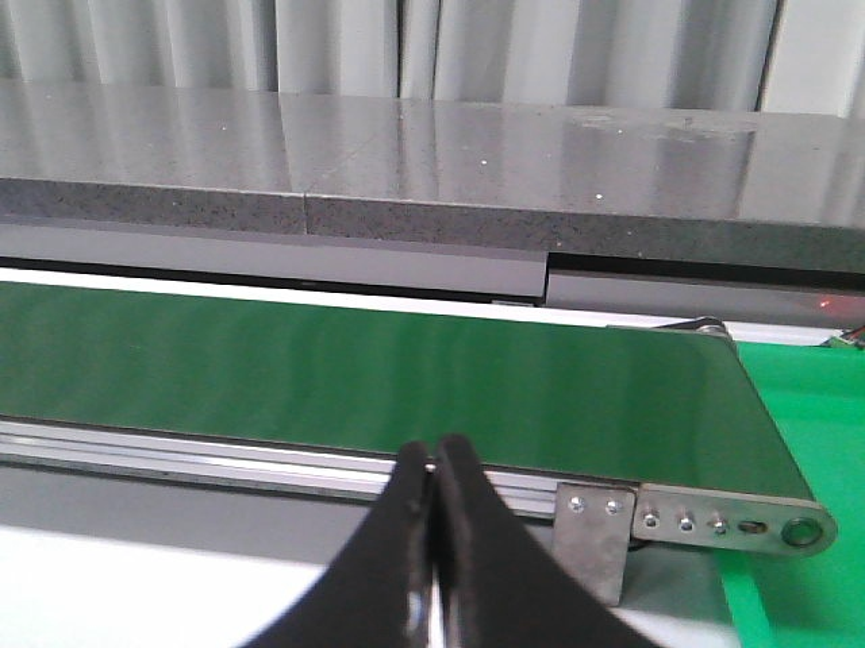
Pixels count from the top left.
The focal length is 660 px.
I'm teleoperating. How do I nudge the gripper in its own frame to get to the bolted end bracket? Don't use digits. Seven centimetres right, twelve centimetres down, fifteen centimetres forward.
